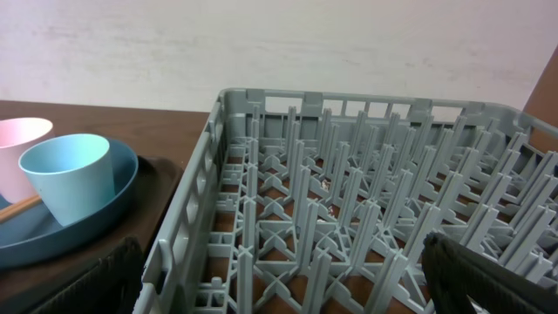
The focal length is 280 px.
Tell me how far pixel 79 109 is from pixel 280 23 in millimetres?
448

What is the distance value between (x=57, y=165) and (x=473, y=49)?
69.5 cm

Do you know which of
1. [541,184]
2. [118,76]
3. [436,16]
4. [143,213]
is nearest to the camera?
[541,184]

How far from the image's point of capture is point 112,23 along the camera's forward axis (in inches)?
20.60

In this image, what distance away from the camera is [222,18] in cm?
52.0

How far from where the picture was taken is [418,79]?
22.50 inches

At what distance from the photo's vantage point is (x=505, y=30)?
52.2 centimetres

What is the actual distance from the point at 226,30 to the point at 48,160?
1.200ft

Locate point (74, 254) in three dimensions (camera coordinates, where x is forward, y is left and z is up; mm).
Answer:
(284, 205, -100)

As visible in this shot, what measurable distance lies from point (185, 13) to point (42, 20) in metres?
0.27

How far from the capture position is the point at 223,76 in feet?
1.88

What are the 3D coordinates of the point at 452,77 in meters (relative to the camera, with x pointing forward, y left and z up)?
(0.567, -0.355, 0.159)

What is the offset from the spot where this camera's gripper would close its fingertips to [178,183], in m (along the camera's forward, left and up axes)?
(0.293, 0.134, -0.003)

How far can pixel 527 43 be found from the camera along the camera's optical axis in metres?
0.53

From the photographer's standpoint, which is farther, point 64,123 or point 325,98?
point 64,123

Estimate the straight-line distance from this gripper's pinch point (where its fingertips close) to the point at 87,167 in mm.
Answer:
250

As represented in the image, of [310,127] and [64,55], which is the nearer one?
[310,127]

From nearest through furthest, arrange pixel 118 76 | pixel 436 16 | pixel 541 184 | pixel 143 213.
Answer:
pixel 541 184 < pixel 143 213 < pixel 436 16 < pixel 118 76

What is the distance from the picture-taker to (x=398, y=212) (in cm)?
26.6

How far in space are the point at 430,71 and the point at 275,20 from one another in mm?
324

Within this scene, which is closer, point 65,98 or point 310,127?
point 310,127

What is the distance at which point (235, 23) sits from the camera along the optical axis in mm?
524

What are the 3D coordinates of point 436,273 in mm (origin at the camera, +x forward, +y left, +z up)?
(87, -50, -36)

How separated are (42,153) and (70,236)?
95 millimetres

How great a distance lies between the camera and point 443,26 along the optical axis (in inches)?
20.53

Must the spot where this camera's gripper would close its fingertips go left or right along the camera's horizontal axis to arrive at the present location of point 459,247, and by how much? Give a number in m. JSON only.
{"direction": "right", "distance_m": 0.052}

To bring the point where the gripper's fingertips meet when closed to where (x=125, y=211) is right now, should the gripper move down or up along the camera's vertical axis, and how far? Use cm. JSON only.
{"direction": "down", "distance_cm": 3.3}
